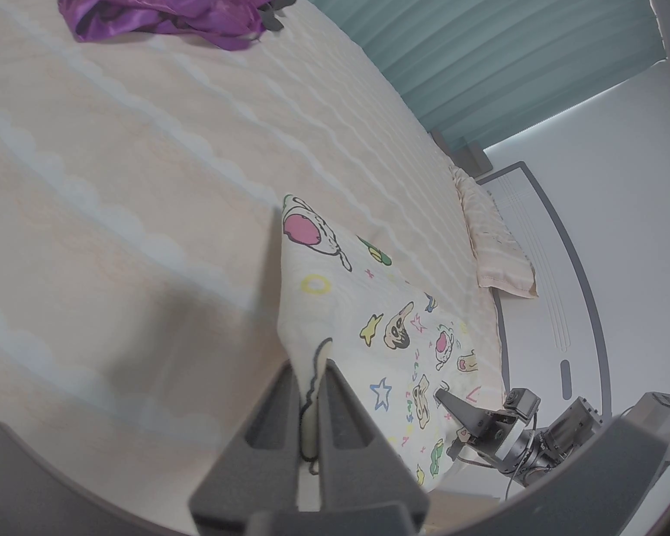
Prompt: Any idea how far the spot at (207, 277) is from the spot at (197, 50), in centimeters?
Response: 23.0

Prompt: Any idea how far the spot at (205, 170) is from the spot at (151, 150), in centimeters?
Response: 3.8

Prompt: Any idea how far the spot at (106, 228) is from the spot at (235, 213), in centimeters?
Response: 7.8

Prompt: Of the spot at (106, 228) and the spot at (197, 50), which one is farther from the camera?
Response: spot at (197, 50)

